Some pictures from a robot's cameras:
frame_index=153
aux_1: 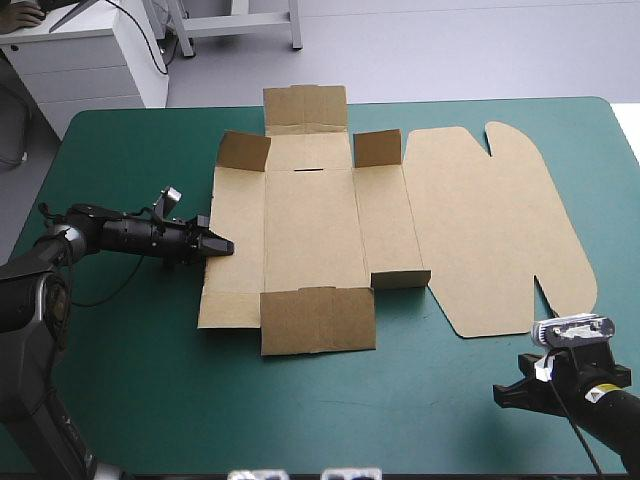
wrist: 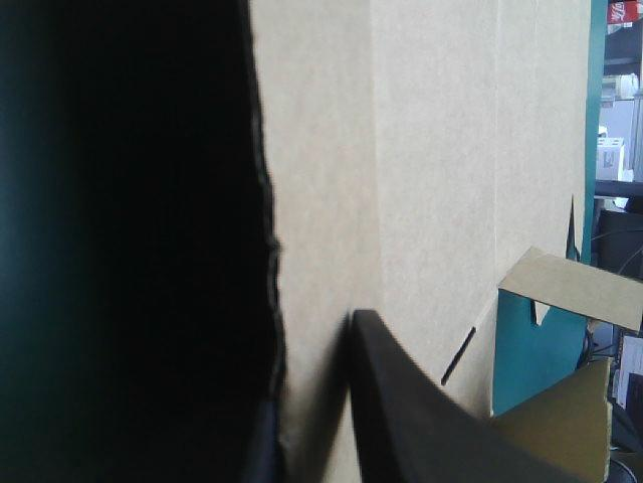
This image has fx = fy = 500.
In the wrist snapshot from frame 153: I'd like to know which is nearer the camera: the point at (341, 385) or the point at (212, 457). Should be the point at (212, 457).
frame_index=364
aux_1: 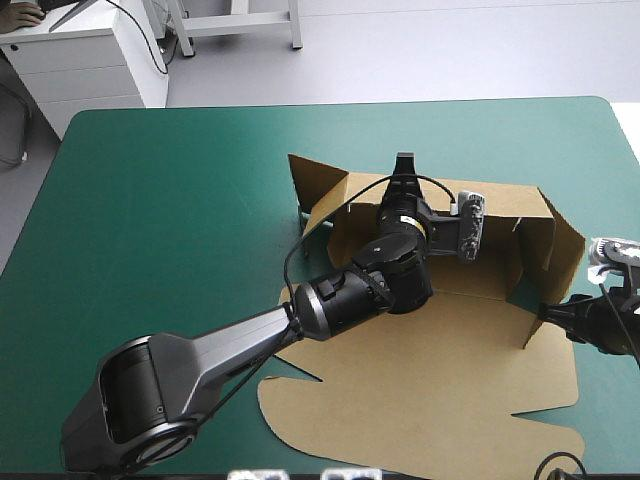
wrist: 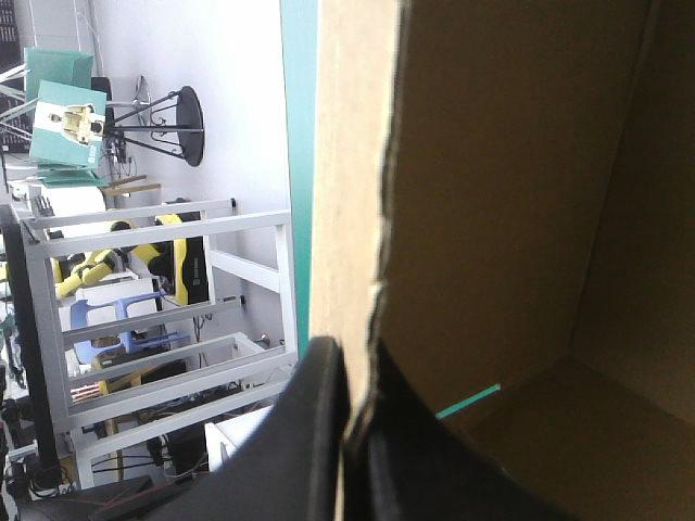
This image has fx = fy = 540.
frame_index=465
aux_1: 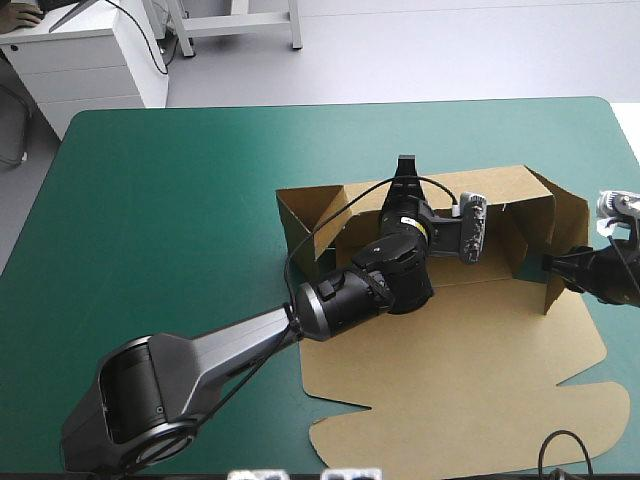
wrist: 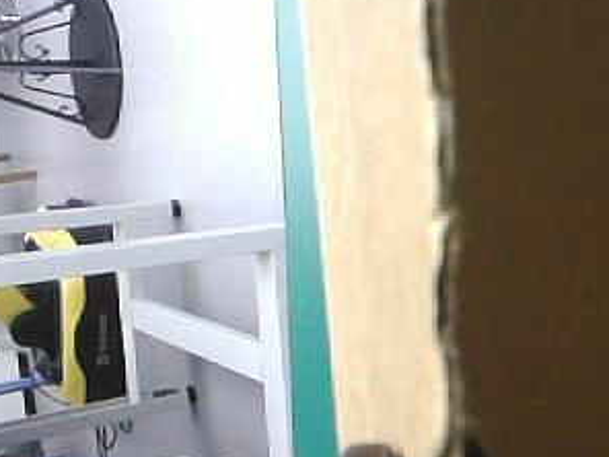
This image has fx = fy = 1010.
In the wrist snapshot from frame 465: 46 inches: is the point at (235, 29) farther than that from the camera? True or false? True.
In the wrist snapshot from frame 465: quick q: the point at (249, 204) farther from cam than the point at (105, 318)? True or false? False.
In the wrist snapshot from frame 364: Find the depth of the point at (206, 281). Estimated at 134.6 inches.
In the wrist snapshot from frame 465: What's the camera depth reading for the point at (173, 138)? Maybe 122.4 inches.
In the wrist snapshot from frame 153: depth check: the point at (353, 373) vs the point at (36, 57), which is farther The point at (353, 373), I'd say.
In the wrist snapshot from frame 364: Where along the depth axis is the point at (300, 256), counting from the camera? That's 23.6 inches.
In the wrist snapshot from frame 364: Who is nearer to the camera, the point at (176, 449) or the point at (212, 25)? The point at (176, 449).
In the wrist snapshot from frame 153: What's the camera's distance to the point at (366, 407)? I'd estimate 3.5 inches.
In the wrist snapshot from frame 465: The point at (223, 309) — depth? I'd say 108.6 inches.
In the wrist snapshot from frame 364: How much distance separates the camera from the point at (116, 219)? About 117.0 inches from the camera.
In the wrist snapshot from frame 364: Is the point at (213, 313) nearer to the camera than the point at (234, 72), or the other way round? The point at (234, 72) is nearer the lens.
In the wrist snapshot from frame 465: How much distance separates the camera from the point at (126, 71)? Around 133.3 inches.
